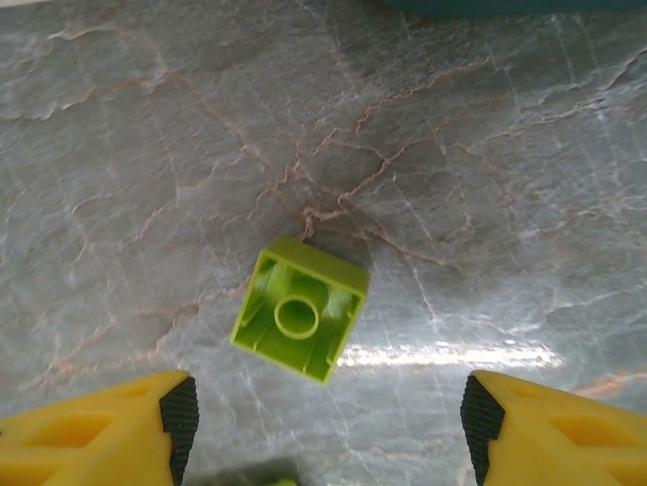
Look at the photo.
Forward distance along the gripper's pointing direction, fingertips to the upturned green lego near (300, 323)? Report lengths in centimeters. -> 2.5 centimeters
